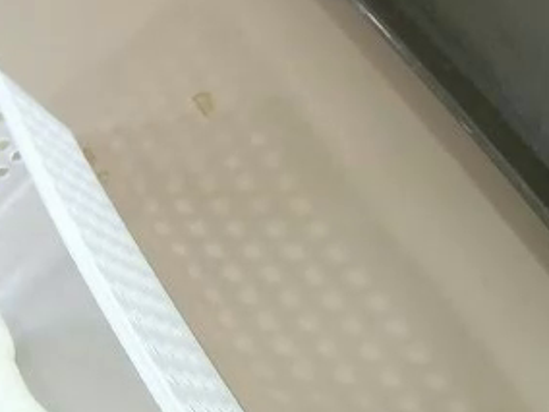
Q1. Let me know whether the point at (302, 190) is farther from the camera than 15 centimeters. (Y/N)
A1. Y

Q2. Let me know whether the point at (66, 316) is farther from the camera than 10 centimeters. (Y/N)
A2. Y

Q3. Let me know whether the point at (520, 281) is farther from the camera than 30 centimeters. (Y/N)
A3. N

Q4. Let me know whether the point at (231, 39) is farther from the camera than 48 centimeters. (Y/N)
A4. N

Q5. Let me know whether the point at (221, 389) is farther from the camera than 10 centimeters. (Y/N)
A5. Y

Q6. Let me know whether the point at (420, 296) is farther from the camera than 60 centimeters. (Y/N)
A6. N

